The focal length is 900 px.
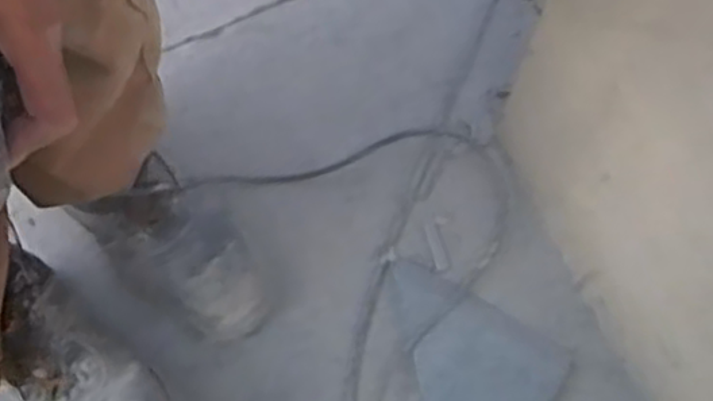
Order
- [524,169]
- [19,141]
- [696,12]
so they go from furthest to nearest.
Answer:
1. [524,169]
2. [696,12]
3. [19,141]

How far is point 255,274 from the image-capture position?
804mm

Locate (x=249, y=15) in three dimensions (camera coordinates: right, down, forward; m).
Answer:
(-0.118, -0.202, 0.987)

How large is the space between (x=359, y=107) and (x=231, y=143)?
14.1 cm

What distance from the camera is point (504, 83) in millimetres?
936

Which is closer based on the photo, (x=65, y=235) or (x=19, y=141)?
(x=19, y=141)

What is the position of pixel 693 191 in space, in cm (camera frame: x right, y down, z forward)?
(22.8, -0.6, 62.7)

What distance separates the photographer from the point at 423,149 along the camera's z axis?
910mm

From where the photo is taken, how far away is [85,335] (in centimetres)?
70.8

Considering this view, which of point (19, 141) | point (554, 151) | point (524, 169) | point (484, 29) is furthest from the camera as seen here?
point (484, 29)

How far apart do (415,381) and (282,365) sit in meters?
0.121

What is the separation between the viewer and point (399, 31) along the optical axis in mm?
996

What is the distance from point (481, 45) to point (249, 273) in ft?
1.209

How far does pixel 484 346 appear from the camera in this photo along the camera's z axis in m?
0.826

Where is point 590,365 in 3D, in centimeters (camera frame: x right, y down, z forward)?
(21.5, 15.2, 83.6)

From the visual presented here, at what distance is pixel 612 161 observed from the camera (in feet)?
2.347

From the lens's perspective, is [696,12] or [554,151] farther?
[554,151]

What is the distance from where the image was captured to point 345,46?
3.243 ft

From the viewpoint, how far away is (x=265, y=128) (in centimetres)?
93.2

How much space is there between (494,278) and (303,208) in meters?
0.196

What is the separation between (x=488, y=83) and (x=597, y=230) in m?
0.228

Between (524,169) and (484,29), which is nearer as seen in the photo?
(524,169)

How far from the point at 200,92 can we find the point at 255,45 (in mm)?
91
